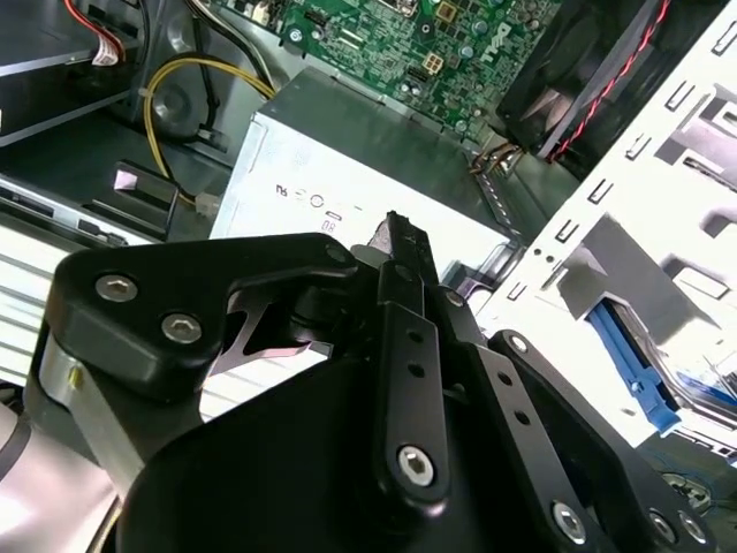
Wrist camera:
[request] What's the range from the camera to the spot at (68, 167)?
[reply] around 0.267 meters
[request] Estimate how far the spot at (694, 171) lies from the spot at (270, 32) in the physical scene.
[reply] around 0.320 meters
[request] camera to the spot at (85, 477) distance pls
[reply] around 0.380 meters
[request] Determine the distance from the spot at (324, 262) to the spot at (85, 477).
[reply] around 0.393 meters
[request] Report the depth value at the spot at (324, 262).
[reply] around 0.110 meters
